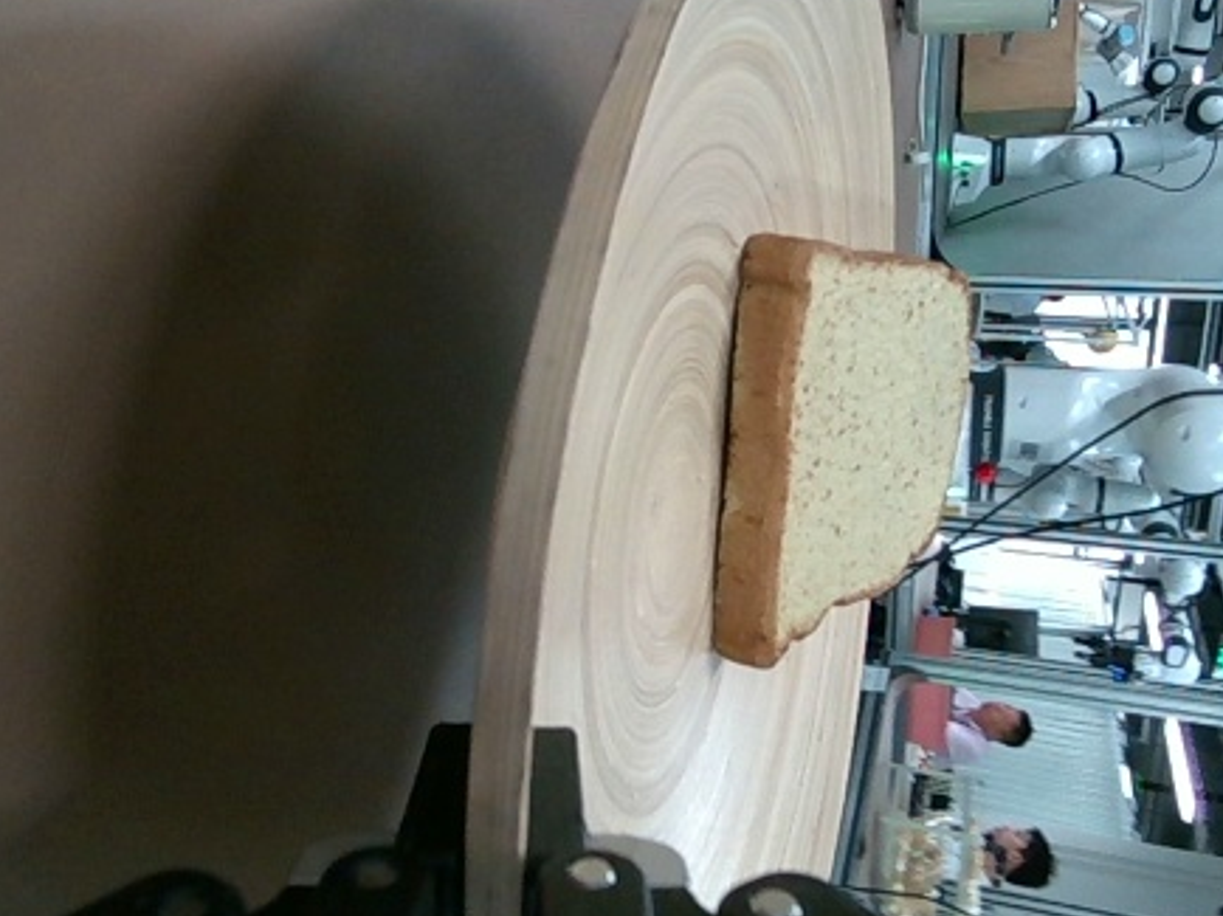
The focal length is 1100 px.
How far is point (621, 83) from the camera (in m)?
0.148
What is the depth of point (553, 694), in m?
0.169
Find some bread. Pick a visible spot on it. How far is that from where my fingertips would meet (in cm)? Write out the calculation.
Where the fingertips would meet: pixel (503, 788), depth ≈ 16.4 cm
Bread: pixel (849, 336), depth ≈ 23.6 cm
Forward = object depth − fingertip depth = 23.6 − 16.4 = 7.2 cm
Right of the fingertips ≈ 7.0 cm
Down from the fingertips ≈ -7.1 cm
Distance = √(forward² + right² + down²) = √(7.2² + 7.0² + (-7.1)²) = 12.3 cm
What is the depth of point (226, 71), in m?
0.180
